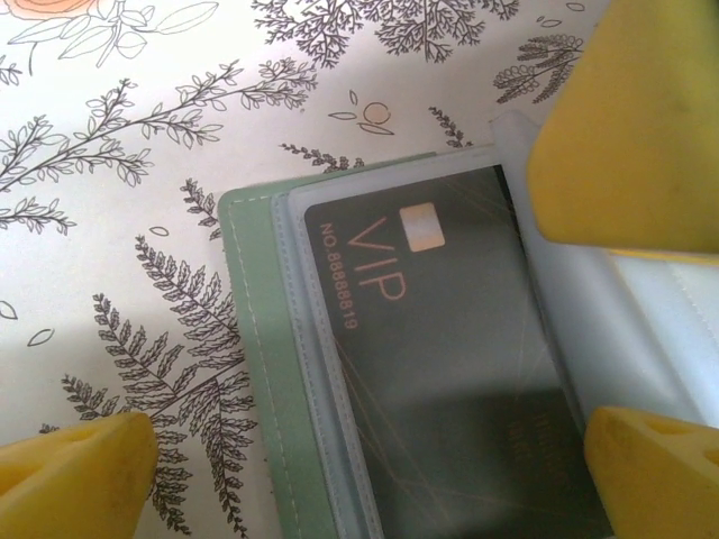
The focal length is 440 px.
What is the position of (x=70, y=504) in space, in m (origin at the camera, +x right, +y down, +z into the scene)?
(-0.047, 0.037, 0.069)

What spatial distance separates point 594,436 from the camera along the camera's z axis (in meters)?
0.090

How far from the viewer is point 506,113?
0.401 ft

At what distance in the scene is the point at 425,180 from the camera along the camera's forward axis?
4.18 inches

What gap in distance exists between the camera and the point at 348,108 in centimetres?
12.5

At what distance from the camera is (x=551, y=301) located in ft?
0.325

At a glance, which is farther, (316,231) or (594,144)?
(316,231)

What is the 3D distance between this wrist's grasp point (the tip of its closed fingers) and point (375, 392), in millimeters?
8

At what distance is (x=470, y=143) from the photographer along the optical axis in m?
0.122

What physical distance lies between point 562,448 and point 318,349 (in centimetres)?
5.7

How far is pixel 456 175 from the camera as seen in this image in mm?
107

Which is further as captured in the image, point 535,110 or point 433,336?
point 535,110

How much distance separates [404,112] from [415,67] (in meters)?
0.016

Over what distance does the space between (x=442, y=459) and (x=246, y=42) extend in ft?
0.418

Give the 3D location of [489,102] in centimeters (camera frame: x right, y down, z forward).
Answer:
(3.6, -4.8, 12.5)

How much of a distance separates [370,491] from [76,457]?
5.4cm

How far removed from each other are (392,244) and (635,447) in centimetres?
6.1

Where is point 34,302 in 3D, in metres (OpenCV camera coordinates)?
(-0.085, 0.008, 0.112)

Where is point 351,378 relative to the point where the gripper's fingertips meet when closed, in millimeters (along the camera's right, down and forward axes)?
(-4, -11, 1)

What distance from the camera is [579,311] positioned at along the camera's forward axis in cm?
9.5

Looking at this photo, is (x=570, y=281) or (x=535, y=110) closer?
(x=570, y=281)

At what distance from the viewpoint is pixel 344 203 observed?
0.104 metres

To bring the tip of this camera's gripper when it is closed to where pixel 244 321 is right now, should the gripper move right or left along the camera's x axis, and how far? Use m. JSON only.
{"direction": "left", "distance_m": 0.029}

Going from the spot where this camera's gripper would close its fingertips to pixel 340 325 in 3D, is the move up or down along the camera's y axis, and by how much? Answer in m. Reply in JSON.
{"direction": "up", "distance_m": 0.022}

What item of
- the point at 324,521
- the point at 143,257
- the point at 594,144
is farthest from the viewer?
the point at 143,257

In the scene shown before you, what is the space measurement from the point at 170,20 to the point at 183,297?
0.088 meters

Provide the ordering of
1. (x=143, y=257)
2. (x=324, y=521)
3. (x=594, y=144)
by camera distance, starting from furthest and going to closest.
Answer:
(x=143, y=257) > (x=324, y=521) > (x=594, y=144)
